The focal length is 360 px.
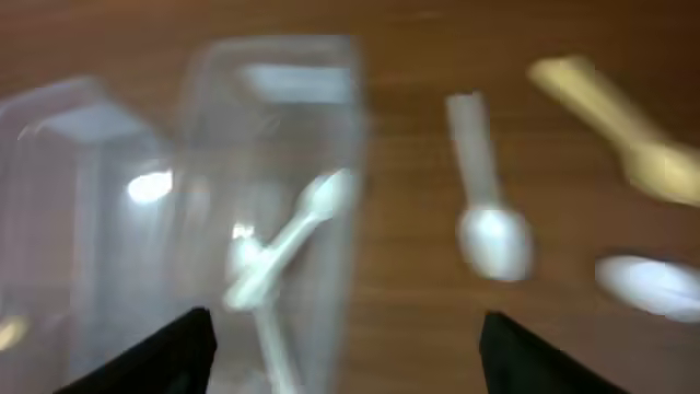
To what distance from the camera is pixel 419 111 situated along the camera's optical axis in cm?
33.7

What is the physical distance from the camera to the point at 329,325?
12.39 inches

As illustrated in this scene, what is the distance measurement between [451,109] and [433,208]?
0.094 m

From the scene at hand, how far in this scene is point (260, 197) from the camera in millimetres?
358

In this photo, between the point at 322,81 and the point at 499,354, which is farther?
the point at 322,81

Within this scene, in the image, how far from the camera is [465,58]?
0.337 metres

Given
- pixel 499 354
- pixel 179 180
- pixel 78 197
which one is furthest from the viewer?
pixel 78 197

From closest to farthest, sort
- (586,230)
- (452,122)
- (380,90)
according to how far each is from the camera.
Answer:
(586,230), (452,122), (380,90)

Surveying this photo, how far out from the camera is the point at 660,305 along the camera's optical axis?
0.258 metres

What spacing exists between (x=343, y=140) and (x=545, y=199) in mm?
186

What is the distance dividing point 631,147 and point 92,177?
1.817 ft

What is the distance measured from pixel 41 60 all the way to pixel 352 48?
45.1 centimetres

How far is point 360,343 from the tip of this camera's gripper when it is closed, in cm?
23.0

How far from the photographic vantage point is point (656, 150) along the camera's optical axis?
281 millimetres

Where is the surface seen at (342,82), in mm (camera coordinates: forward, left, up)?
(363, 4, 116)

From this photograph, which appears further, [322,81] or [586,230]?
[322,81]

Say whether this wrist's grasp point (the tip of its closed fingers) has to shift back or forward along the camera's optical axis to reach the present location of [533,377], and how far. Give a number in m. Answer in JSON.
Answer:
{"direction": "back", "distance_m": 0.026}

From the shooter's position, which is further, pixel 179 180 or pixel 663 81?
pixel 179 180

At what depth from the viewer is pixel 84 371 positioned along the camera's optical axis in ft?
1.200

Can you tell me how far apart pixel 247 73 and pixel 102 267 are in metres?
0.269

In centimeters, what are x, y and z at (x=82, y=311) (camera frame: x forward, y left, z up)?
(38.3, 28.8, -12.6)

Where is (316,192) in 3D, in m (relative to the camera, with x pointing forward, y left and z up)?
(0.344, 0.029, 0.004)

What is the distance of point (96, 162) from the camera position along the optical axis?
424mm

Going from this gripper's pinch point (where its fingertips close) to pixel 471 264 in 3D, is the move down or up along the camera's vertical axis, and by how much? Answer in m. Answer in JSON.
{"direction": "down", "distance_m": 0.023}

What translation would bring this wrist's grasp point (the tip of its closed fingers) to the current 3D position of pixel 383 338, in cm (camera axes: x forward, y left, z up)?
(20.7, -3.1, -8.7)

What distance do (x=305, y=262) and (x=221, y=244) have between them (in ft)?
0.304

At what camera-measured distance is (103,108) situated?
1.446 ft
